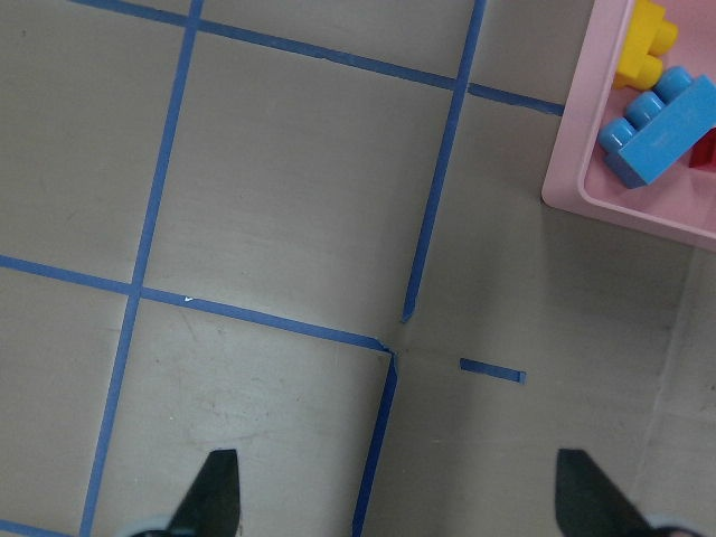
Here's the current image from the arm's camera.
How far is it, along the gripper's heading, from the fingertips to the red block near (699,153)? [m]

0.299 m

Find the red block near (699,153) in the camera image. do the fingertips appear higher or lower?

lower

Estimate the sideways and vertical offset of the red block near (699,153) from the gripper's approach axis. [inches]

10.8 in right / 4.9 in up

